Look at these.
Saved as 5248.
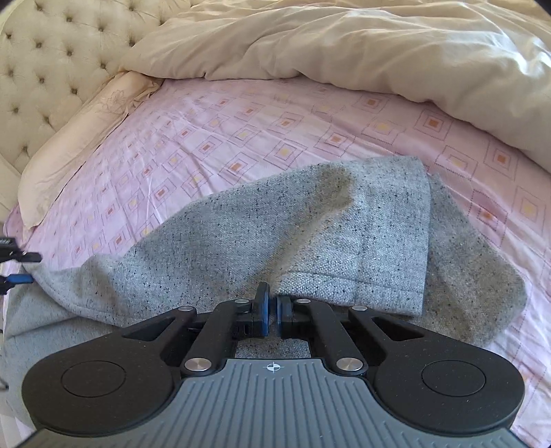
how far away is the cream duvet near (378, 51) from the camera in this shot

8.4in.

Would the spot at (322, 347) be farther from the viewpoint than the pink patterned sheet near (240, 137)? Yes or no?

No.

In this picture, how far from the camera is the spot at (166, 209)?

11.2in.

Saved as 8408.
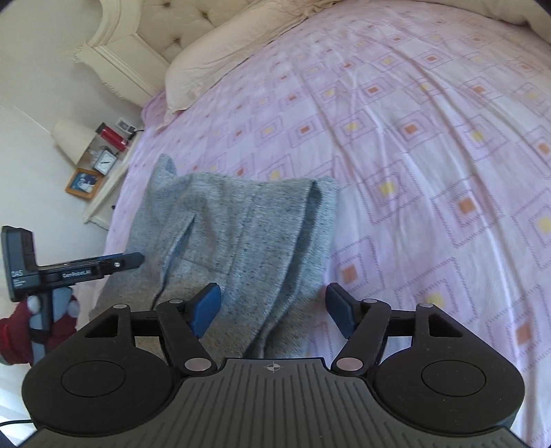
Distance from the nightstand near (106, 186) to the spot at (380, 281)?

45.4in.

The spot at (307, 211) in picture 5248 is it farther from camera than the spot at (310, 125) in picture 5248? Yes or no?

No.

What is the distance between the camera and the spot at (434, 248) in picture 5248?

6.1in.

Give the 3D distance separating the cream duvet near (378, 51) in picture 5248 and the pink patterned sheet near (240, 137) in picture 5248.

8.0in.

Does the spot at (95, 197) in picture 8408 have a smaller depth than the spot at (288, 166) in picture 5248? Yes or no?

No.

